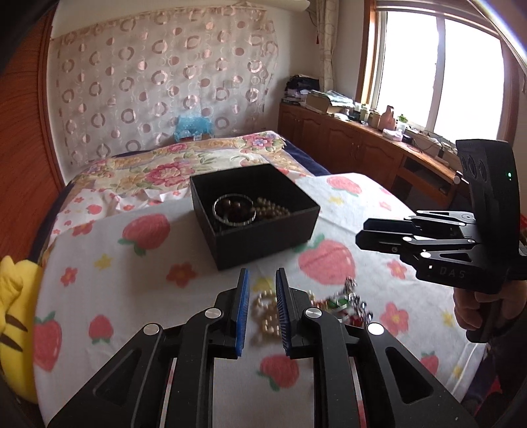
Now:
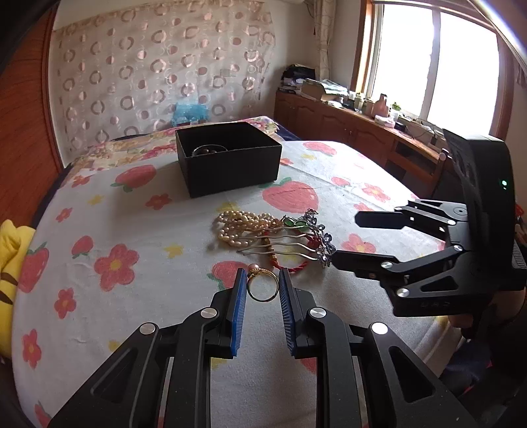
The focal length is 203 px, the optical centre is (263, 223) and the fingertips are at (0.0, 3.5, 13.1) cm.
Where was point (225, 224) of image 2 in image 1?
[266, 312]
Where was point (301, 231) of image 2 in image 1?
[345, 312]
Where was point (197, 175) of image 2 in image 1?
[227, 248]
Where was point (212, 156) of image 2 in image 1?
[246, 230]
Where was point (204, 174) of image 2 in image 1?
[234, 247]
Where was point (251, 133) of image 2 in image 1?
[278, 182]
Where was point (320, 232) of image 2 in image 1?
[363, 311]
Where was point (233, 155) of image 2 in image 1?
[268, 228]
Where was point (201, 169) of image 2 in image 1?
[232, 242]
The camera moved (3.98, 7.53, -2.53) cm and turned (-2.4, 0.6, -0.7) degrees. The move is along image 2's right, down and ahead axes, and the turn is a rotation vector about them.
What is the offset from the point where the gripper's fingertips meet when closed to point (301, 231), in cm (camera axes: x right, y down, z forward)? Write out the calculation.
Same point in image 1: (345, 312)
Lens distortion: too large to triangulate
Depth by eye ≈ 21.8 cm
Right of the camera = (x - centre x) × depth / focal length = (301 - 263) × 21.8 / 203 = 4.1 cm
Down from the camera = (y - centre y) × depth / focal length = (231 - 223) × 21.8 / 203 = 0.9 cm
From the fingertips = (right, down, depth) - fingertips = (4.1, 0.9, 21.8) - (0.0, 3.5, 13.1) = (4.1, -2.6, 8.7) cm
Between the fingers? no
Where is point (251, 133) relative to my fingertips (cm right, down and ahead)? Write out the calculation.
Same point in image 1: (278, 182)
Lens distortion: too large to triangulate
Depth by eye ≈ 32.0 cm
Right of the camera ≈ -2.1 cm
Down from the camera ≈ -15.3 cm
From the fingertips = (right, down, depth) - fingertips = (-2.1, -15.3, 32.0) - (0.0, 3.5, 13.1) = (-2.1, -18.8, 18.9) cm
Between the fingers? no
